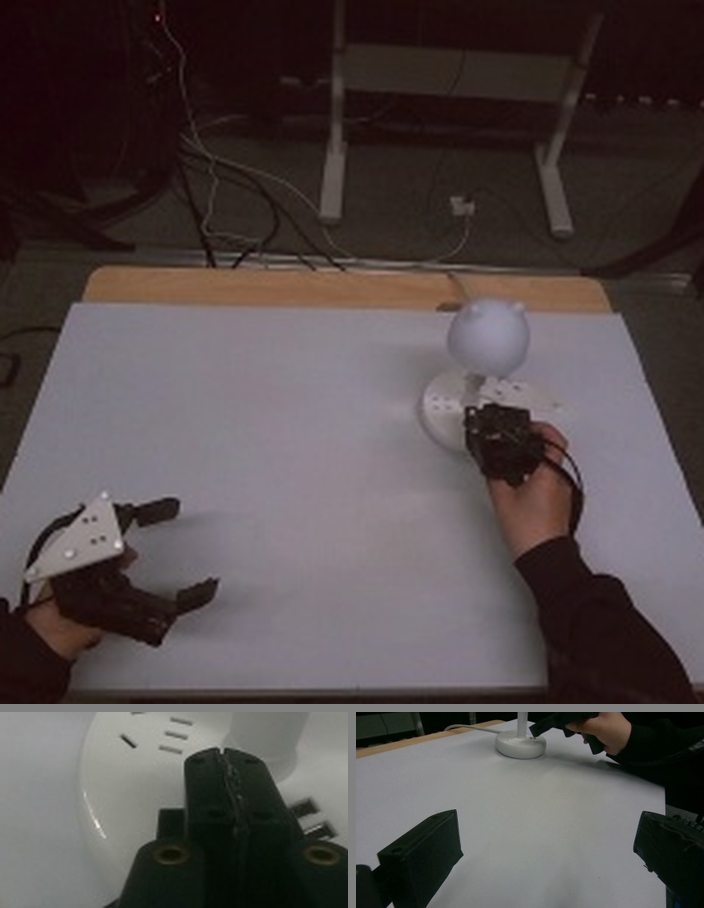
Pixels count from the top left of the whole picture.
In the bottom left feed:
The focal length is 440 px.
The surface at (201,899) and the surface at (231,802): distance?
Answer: 3 centimeters.
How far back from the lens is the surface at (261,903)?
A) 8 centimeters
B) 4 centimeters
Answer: A
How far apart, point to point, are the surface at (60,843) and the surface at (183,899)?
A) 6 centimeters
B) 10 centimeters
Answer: B
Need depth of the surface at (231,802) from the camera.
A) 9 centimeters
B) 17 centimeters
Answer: A
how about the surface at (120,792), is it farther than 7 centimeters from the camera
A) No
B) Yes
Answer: B
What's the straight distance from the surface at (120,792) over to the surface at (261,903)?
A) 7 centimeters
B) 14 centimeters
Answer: A
